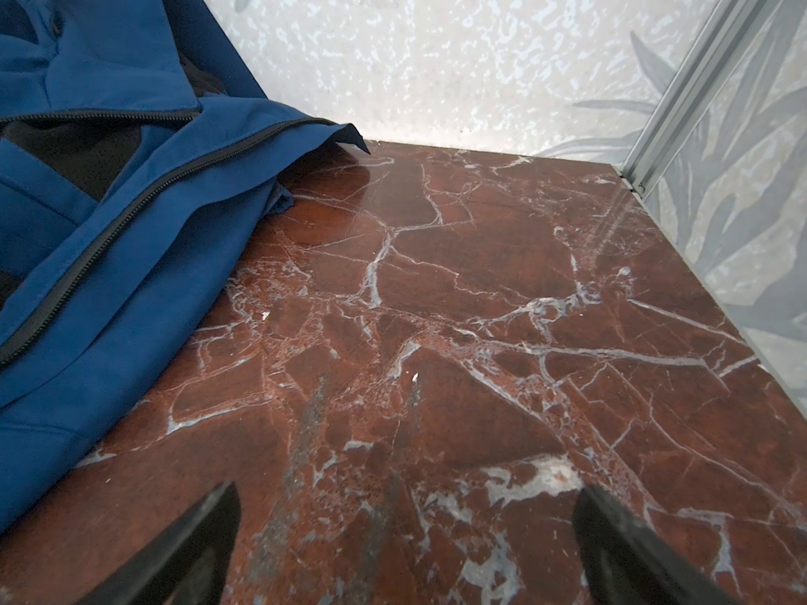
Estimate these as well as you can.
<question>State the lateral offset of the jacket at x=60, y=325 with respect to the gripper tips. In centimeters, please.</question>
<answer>16.1 centimeters left to line up with the jacket at x=60, y=325.</answer>
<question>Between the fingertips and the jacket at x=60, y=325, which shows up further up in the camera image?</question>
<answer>In the camera image, the jacket at x=60, y=325 appears further up.</answer>
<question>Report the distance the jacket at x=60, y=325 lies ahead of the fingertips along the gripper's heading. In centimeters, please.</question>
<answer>Around 8.1 centimeters to go.</answer>
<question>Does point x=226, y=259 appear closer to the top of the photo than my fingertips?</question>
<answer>Yes.</answer>
